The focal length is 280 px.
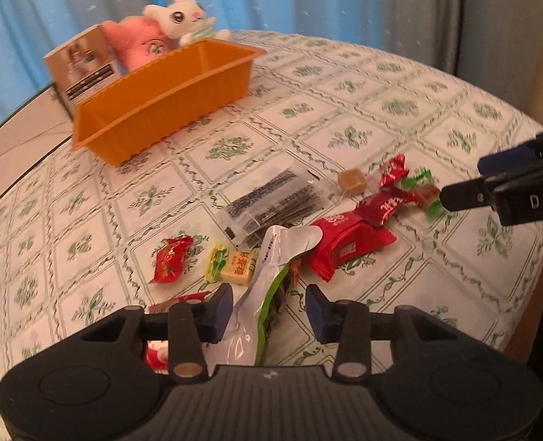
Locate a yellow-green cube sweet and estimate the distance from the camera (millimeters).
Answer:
(232,268), 198 millimeters

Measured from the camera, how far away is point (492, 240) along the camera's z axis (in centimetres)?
18.0

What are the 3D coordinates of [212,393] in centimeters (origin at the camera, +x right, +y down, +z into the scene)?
(-1.3, 3.8, 5.2)

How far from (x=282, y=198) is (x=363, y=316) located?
5.60 inches

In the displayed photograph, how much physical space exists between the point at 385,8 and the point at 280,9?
1.567ft

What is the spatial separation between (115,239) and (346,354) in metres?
0.261

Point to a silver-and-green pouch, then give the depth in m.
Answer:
[274,262], 0.178 m

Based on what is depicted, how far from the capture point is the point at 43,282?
9.24 inches

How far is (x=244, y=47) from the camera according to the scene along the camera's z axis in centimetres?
34.9

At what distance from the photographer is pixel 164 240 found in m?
0.242

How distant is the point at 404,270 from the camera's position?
7.27 inches

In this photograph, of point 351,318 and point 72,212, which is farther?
point 72,212

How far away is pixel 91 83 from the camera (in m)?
0.438

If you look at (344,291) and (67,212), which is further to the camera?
(67,212)

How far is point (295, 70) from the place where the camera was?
41.7 centimetres

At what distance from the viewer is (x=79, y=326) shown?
0.197 m

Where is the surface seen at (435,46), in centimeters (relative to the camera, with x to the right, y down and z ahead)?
(73.1, -77.7, 90.9)

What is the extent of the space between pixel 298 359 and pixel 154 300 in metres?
0.122

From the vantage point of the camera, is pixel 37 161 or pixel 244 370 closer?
pixel 244 370

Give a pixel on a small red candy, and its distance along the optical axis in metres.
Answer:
[170, 258], 0.204 metres
